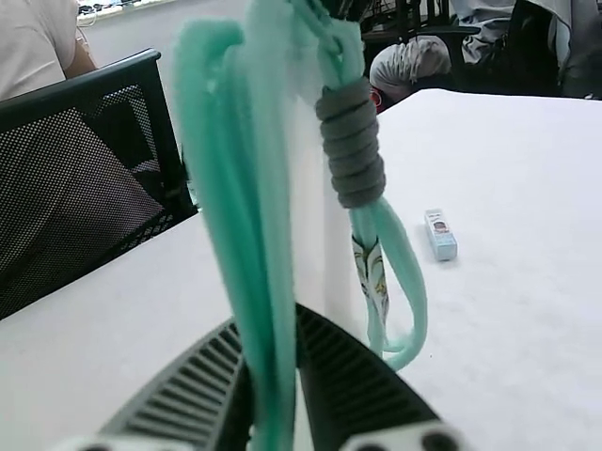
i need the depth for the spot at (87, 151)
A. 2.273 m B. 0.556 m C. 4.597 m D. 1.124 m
B
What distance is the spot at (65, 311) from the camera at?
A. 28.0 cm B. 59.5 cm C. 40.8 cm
C
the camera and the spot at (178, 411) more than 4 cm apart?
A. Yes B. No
A
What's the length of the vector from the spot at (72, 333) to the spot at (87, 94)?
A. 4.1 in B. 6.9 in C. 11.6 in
C
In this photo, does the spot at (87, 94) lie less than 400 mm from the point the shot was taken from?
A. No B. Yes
A
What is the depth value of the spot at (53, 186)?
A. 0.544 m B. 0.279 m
A
